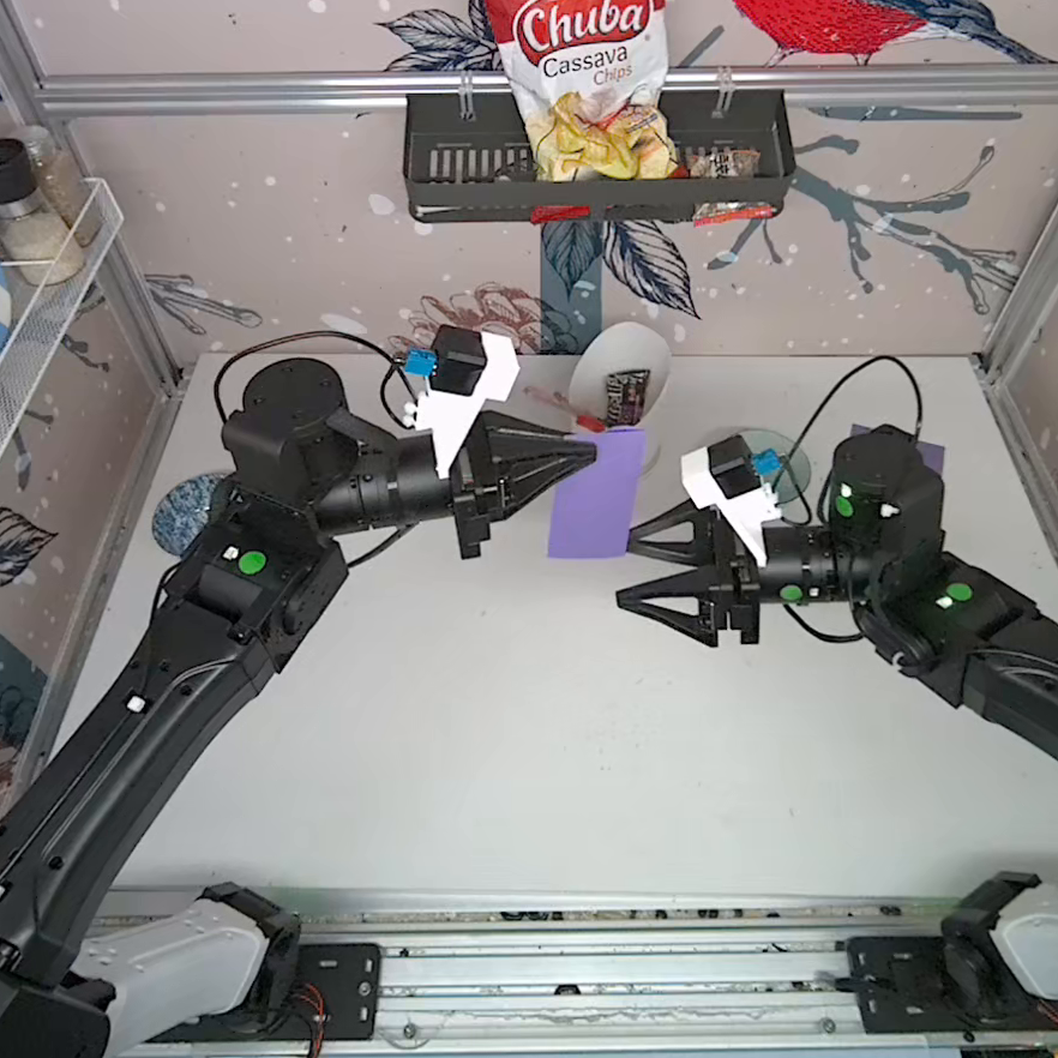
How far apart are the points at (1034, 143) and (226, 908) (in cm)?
117.1
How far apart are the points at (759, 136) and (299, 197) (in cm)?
56.0
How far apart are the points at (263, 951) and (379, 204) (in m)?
0.812
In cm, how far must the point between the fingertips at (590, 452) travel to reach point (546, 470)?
3.3
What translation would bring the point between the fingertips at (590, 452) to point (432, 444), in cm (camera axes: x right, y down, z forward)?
-10.4, -0.6, -3.0
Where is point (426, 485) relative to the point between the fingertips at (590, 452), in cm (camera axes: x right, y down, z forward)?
-10.7, 2.0, -4.1
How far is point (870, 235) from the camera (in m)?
1.156
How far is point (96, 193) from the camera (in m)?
0.902
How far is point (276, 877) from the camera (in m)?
0.820
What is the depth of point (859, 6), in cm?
91.7
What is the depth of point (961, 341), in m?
1.252
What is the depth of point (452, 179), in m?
0.947
